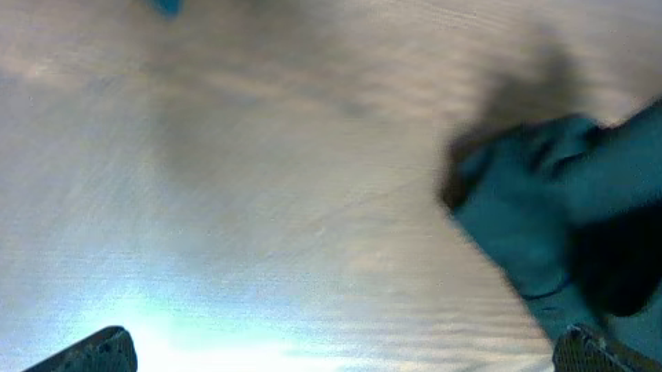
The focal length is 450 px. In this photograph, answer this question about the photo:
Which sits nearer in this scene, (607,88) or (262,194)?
(262,194)

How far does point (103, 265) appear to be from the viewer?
10.51 inches

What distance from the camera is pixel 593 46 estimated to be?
388 millimetres

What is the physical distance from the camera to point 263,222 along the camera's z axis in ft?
0.969

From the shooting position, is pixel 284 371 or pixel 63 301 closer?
pixel 63 301

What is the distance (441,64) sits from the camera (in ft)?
1.118

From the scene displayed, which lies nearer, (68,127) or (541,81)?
(68,127)

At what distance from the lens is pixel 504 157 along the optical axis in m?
0.293

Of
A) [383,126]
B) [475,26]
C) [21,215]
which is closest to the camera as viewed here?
[21,215]

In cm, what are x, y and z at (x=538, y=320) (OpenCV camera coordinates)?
(15.7, 10.2, 33.0)

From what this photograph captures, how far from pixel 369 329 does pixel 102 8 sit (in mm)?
268

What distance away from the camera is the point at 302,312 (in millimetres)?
300

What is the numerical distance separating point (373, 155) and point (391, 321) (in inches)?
4.73

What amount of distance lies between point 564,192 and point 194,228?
9.22 inches

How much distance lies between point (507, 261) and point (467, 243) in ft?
0.118

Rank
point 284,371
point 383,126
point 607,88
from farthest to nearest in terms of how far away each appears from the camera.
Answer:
1. point 607,88
2. point 383,126
3. point 284,371

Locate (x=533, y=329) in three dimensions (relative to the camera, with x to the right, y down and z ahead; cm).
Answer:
(16.5, 11.7, 35.5)

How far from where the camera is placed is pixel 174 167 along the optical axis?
0.923 feet

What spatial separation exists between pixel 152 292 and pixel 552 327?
279 millimetres

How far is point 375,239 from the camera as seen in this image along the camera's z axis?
0.318 m

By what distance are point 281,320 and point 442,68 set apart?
219 mm

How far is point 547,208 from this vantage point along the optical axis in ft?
0.942

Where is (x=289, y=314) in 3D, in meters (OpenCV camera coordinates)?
(-0.027, 0.086, 0.297)
